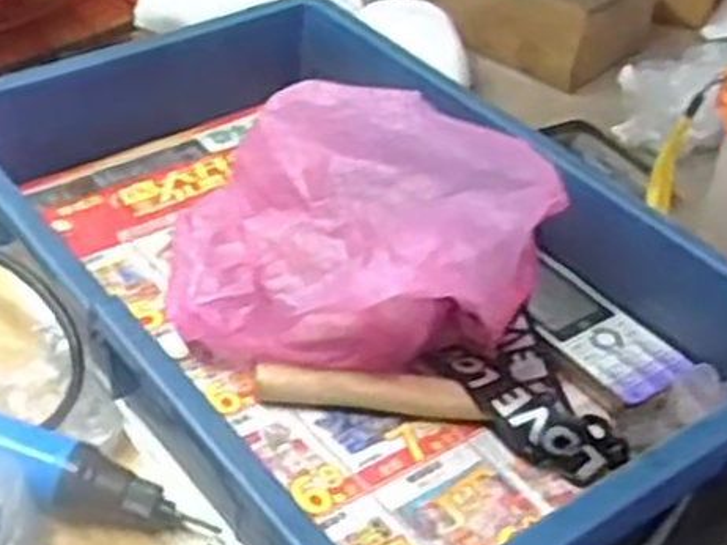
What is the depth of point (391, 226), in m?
0.515
